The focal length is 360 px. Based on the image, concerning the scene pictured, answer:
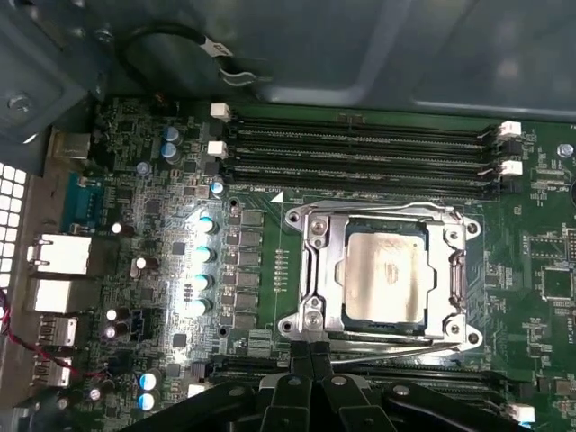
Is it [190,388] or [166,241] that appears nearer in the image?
[190,388]

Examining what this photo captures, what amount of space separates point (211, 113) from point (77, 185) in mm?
78

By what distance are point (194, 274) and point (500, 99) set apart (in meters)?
0.181

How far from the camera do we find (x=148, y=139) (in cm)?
19.3

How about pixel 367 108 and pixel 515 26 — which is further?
pixel 367 108

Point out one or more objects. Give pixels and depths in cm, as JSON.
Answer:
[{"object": "green motherboard", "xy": [116, 269], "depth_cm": 18.3}, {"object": "cpu cover", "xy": [316, 269], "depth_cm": 17.9}]

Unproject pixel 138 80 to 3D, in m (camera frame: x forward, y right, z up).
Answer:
(0.167, -0.070, 0.066)

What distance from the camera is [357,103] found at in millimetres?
195

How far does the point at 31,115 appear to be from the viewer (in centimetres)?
13.3

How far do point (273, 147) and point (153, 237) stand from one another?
78 mm

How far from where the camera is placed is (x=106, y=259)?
0.173 m

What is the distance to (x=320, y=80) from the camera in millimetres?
181

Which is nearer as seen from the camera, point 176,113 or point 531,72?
point 531,72

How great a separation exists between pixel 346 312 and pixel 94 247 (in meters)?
0.122

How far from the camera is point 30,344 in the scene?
156mm

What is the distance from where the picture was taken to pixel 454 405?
9.9 cm

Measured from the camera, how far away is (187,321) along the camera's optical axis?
7.08 inches

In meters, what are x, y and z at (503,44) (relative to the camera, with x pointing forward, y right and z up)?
(0.140, 0.086, 0.070)
